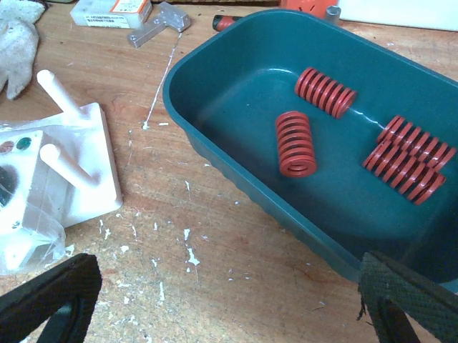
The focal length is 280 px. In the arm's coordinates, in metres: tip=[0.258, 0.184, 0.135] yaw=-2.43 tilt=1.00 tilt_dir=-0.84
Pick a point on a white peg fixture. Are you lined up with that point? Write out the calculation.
White peg fixture: pixel (86, 179)
Spot straight below the gripper: (239, 301)
Gap right in the image: about -0.119 m
Gap up in the image: about 0.085 m
Image right, in the arm's axes = (cos(yaw), sin(yaw)) = (cos(-2.43), sin(-2.43)) = (-0.757, -0.653)
Image up, in the arm's axes = (-sin(yaw), cos(yaw)) = (0.653, -0.757)
Move = gap right * image right + gap up * image up = -0.119 * (-0.757, -0.653) + 0.085 * (0.653, -0.757) = (0.146, 0.013) m
Target = tip + move = (0.258, 0.184) + (0.146, 0.013) = (0.404, 0.197) m
Distance to move = sqrt(0.146^2 + 0.013^2) = 0.147 m
Lined up (within 0.02 m)? 0.147 >= 0.02, so no
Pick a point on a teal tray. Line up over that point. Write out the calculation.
Teal tray: pixel (215, 86)
Spot straight below the gripper: (239, 301)
Gap right in the image: about -0.018 m
Gap up in the image: about 0.191 m
Image right, in the arm's axes = (cos(yaw), sin(yaw)) = (cos(-2.43), sin(-2.43)) = (-0.757, -0.653)
Image up, in the arm's axes = (-sin(yaw), cos(yaw)) = (0.653, -0.757)
Move = gap right * image right + gap up * image up = -0.018 * (-0.757, -0.653) + 0.191 * (0.653, -0.757) = (0.138, -0.133) m
Target = tip + move = (0.258, 0.184) + (0.138, -0.133) = (0.396, 0.051) m
Distance to move = sqrt(0.138^2 + (-0.133)^2) = 0.192 m
Lined up before moving (within 0.02 m)? 0.192 >= 0.02, so no
